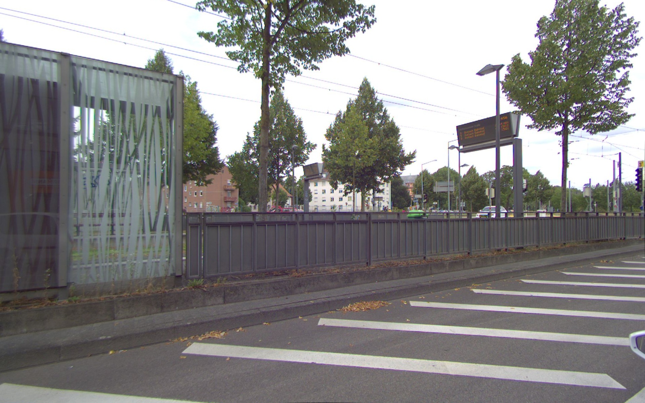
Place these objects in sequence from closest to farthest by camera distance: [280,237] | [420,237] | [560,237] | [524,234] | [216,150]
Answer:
[280,237] → [420,237] → [524,234] → [560,237] → [216,150]

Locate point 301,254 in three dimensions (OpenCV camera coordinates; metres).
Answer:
(-0.38, 0.78, 5.29)

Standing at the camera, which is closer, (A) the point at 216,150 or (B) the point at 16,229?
(B) the point at 16,229

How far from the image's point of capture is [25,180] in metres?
3.66

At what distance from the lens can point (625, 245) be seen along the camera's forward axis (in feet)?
35.1

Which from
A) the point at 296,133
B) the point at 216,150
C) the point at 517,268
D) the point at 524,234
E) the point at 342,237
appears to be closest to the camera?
the point at 342,237

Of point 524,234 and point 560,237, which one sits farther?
point 560,237

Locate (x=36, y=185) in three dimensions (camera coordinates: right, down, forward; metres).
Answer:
(-3.24, -0.20, 3.72)

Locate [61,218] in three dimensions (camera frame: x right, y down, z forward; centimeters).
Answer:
(-297, 16, 373)

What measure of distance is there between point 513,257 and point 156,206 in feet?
25.7

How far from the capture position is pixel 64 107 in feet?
12.1

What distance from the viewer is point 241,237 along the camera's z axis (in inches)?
188

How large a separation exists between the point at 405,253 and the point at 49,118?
5691 millimetres

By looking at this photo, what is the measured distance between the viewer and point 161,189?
4.25 m

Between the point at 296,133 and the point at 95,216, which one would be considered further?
the point at 296,133

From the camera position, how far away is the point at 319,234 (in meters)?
5.45

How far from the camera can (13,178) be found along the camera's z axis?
3623mm

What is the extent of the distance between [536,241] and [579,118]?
4.86m

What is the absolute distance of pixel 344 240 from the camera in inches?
224

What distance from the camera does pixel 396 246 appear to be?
6310mm

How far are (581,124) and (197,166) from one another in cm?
2470

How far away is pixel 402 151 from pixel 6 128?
36424mm

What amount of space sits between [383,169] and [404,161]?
3601 mm
